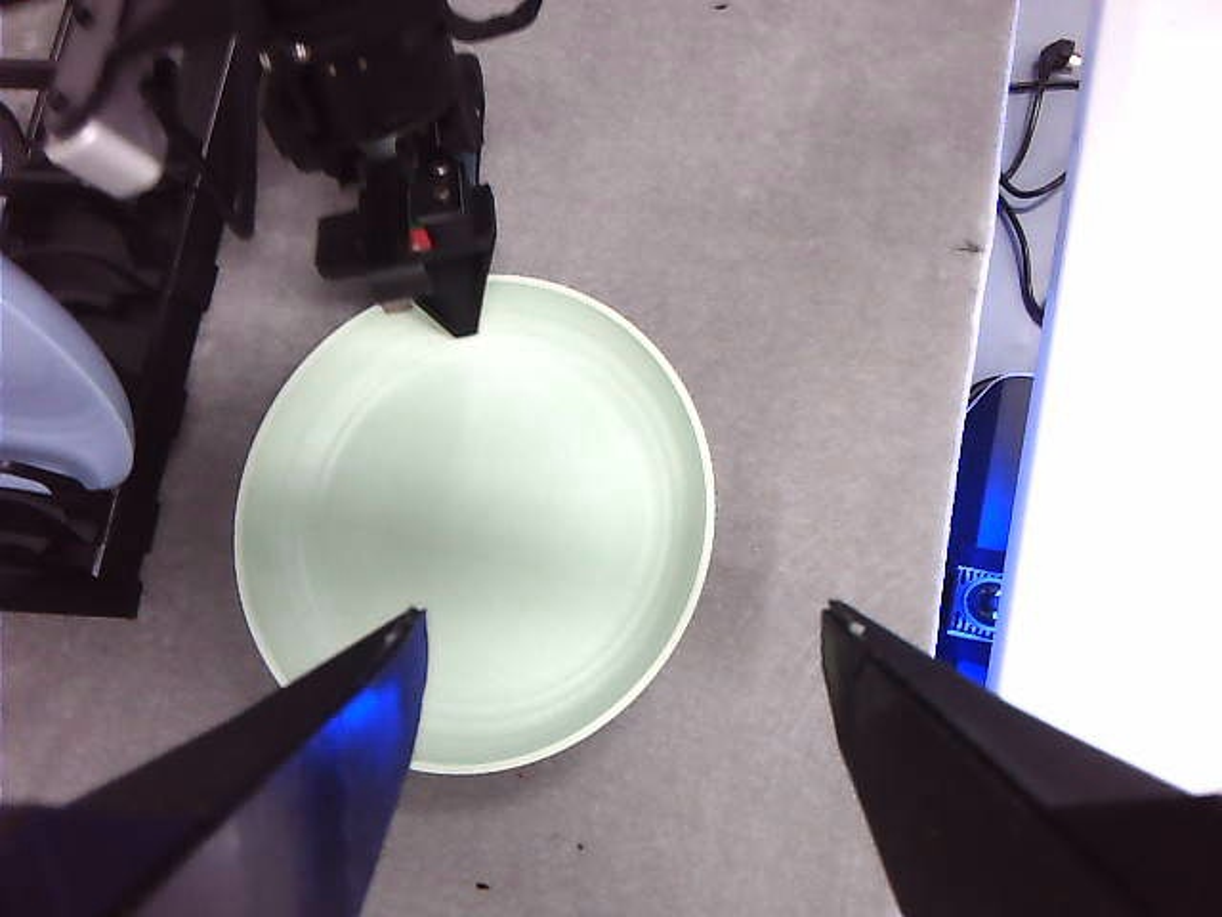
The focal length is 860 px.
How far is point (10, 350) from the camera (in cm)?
29.7
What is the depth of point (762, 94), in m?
0.39
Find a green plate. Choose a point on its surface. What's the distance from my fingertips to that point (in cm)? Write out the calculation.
Where the fingertips would meet: at (624, 634), depth ≈ 13.3 cm
Green plate: at (478, 518), depth ≈ 36.6 cm
Forward = object depth - fingertip depth = 36.6 - 13.3 = 23.3 cm
Right of the fingertips ≈ -6.2 cm
Down from the fingertips ≈ -0.2 cm
Total distance = √(forward² + right² + down²) = √(23.3² + (-6.2)² + (-0.2)²) = 24.1 cm
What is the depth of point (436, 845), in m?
0.35
